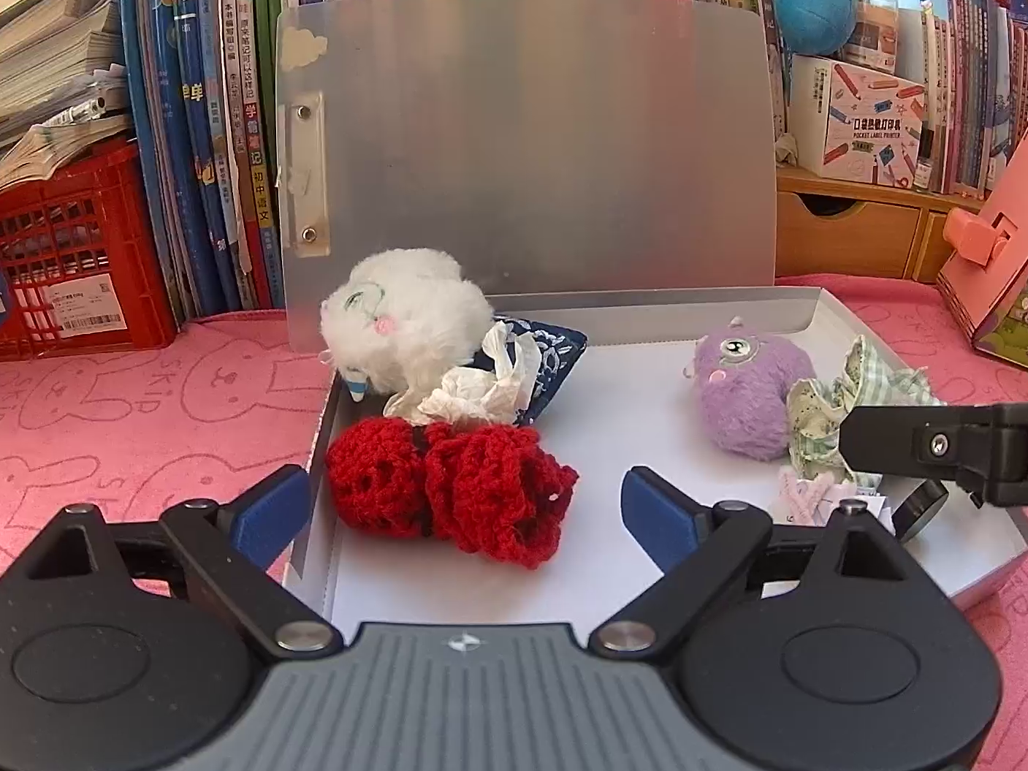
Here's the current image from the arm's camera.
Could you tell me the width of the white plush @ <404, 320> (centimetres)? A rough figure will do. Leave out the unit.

7

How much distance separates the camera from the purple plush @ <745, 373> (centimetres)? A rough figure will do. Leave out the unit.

23

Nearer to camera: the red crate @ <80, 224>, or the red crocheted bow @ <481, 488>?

red crocheted bow

